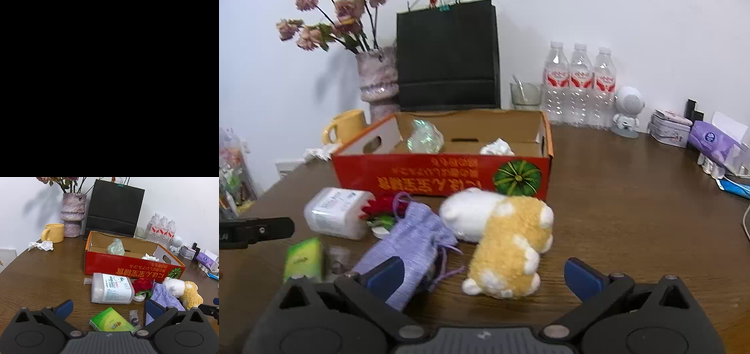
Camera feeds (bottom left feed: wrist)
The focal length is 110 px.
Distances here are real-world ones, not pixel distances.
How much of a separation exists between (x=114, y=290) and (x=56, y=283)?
14.8cm

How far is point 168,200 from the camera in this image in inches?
23.11

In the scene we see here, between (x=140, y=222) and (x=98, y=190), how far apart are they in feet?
1.086

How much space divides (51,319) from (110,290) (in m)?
0.150

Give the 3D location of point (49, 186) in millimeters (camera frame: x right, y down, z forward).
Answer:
(-371, -499, 504)

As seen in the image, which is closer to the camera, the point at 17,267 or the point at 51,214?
the point at 17,267

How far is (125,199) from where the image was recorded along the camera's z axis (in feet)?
1.626

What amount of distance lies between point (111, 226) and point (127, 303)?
1.419 ft

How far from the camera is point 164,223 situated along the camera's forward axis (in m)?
0.634

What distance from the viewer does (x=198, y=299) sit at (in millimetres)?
219

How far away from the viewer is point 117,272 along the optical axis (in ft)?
1.022

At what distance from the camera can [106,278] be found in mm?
237

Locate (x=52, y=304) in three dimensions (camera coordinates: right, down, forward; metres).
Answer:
(-0.117, 0.078, 0.202)

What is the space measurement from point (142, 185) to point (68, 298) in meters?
0.708

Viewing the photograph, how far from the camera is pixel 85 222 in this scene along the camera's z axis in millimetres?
629

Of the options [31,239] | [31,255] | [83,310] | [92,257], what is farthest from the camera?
[31,239]

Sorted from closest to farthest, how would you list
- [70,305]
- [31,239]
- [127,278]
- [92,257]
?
[70,305], [127,278], [92,257], [31,239]

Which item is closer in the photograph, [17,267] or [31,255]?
[17,267]

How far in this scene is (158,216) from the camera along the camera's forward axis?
23.99 inches

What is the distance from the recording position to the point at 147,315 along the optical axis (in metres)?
0.206

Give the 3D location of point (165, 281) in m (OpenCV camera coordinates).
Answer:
(0.153, 0.042, 0.283)

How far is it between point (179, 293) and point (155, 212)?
540mm

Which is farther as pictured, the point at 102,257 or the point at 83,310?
the point at 102,257
